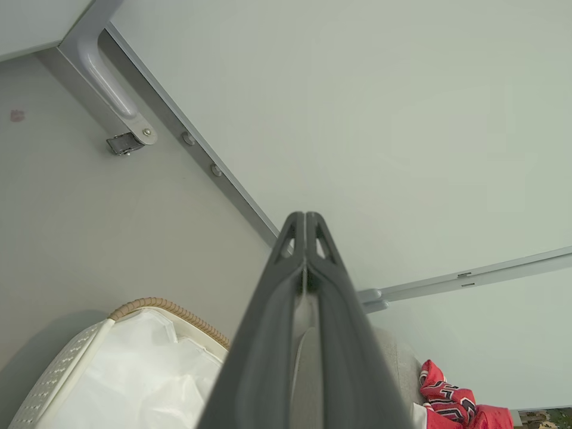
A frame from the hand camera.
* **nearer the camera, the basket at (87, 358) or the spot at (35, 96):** The basket at (87, 358).
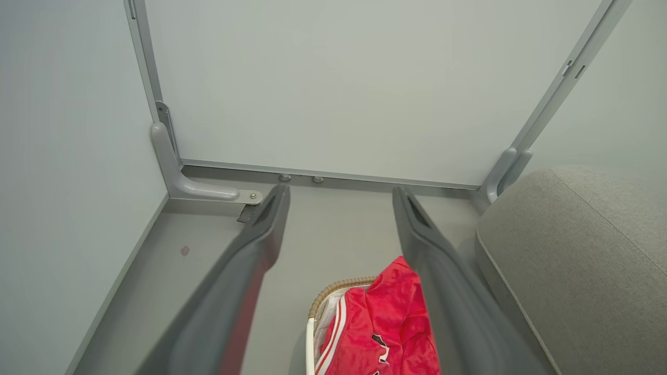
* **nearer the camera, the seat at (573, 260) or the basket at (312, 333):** The basket.
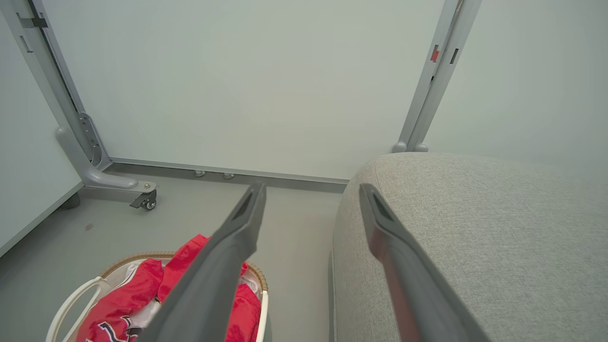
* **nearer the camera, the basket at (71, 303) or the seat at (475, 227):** The seat.
